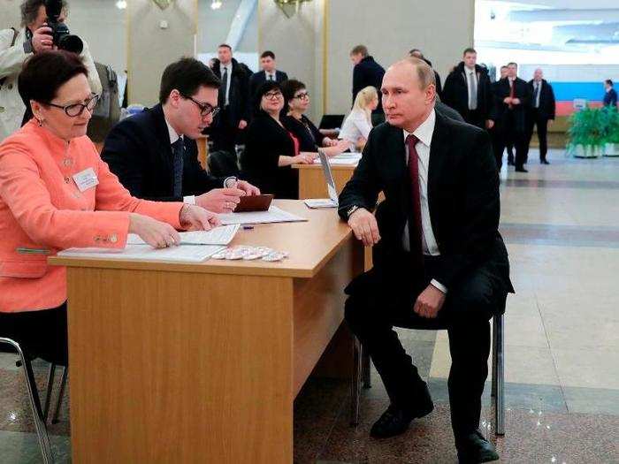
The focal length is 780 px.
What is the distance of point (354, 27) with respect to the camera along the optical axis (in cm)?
1220

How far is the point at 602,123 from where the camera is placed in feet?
49.4

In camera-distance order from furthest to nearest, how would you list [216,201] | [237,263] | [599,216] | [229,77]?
[229,77], [599,216], [216,201], [237,263]

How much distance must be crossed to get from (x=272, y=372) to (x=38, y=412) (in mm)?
668

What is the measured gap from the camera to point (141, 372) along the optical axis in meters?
1.99

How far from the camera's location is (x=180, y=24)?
40.1ft

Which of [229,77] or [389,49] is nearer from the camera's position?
[229,77]

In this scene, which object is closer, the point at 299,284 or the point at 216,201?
the point at 299,284

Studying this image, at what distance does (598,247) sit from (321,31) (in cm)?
749

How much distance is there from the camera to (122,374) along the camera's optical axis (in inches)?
78.8

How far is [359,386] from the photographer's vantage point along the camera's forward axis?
9.08 feet

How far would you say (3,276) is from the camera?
206 centimetres

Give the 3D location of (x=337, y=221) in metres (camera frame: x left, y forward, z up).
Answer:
(-0.09, 2.63, 0.04)

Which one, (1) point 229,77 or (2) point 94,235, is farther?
(1) point 229,77

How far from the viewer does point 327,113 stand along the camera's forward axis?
41.0 ft

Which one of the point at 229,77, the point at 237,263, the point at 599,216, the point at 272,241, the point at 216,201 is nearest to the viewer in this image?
the point at 237,263

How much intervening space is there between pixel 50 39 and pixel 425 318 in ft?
7.56

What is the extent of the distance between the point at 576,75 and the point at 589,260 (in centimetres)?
1594

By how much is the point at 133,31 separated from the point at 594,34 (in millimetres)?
15520

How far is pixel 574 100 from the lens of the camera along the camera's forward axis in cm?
1908

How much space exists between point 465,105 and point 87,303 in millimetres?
9252

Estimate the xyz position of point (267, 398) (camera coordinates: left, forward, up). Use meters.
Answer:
(0.10, 1.92, -0.41)

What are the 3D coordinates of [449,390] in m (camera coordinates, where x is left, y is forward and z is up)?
(-0.43, 2.41, -0.49)
